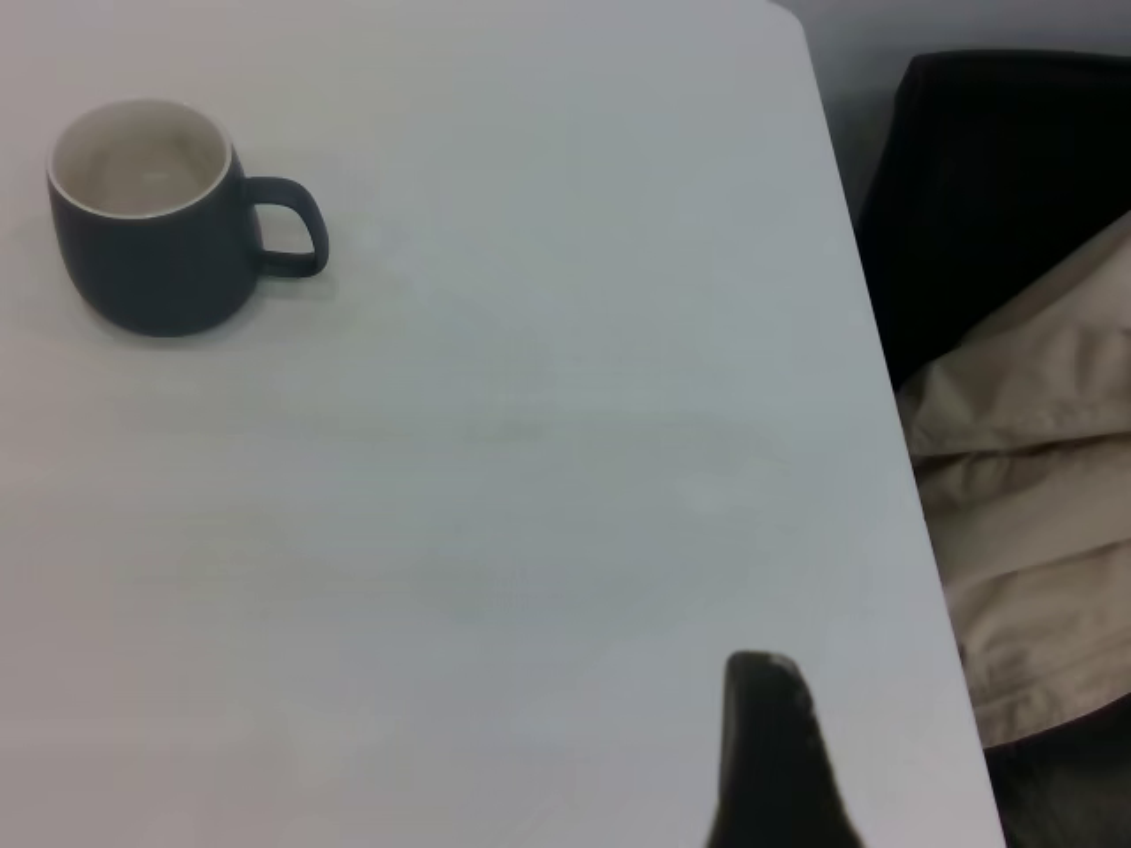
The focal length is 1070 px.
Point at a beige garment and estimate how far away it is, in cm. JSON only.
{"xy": [1025, 442], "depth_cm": 65.8}
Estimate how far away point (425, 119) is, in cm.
65.8
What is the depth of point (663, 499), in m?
0.548
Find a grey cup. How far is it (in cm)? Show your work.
Position in the image: (145, 221)
Endpoints: (65, 265), (243, 171)
Size in pixels = sqrt((243 - 65)^2 + (265 - 171)^2) = 201 px
Actual size: about 9.8 cm
Distance from the camera = focal length * actual size / size in pixels = 1070 * 9.8 / 201 = 52.2 cm
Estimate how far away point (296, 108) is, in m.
0.647
